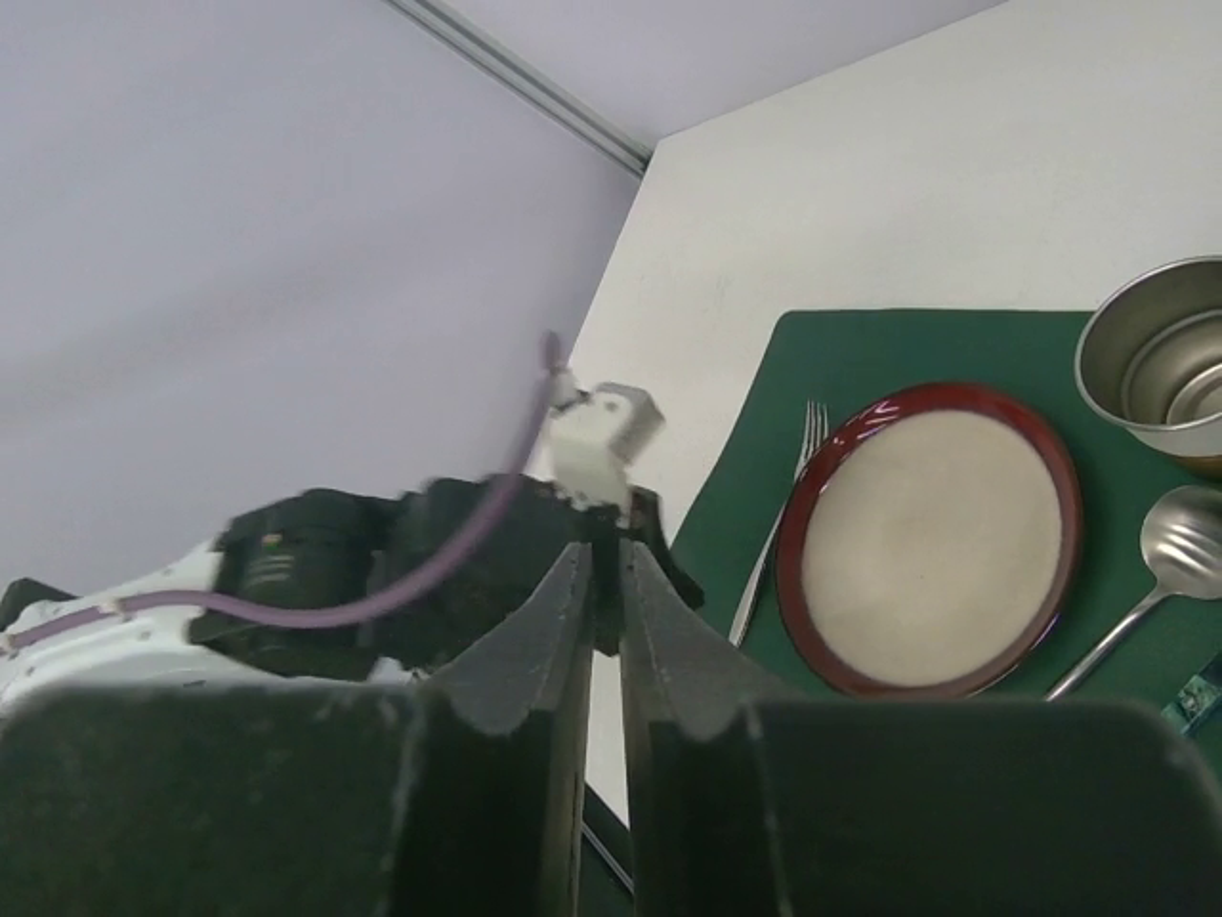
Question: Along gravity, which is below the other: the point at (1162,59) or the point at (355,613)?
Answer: The point at (1162,59) is lower.

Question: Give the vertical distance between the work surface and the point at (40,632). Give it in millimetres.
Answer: Its height is 394 millimeters.

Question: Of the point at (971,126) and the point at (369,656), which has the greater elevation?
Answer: It's the point at (369,656).

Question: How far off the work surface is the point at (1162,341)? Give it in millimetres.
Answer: It's 43 millimeters up.

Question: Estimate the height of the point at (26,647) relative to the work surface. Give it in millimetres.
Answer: It's 397 millimeters up.

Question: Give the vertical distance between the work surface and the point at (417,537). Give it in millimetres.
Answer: Its height is 276 millimeters.

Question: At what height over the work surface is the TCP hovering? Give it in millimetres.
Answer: The drop is 310 millimeters.

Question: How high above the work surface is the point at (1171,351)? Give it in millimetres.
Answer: Its height is 36 millimeters.

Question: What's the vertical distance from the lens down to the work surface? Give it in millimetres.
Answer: The camera is at 392 millimeters.

